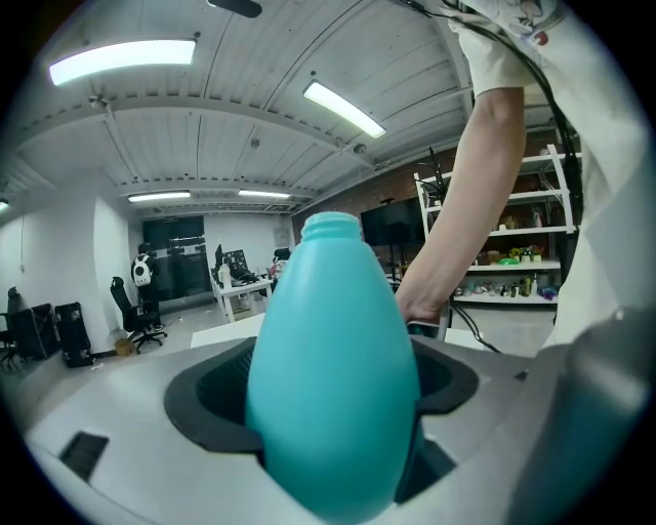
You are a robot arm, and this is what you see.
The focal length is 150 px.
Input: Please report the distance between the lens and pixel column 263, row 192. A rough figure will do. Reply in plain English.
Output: 11 feet from the camera.
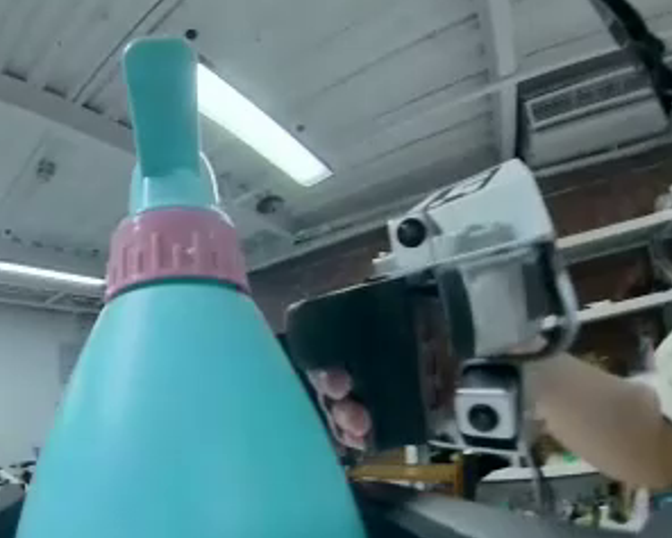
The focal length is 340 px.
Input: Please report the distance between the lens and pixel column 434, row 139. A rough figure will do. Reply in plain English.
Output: 10 feet from the camera.
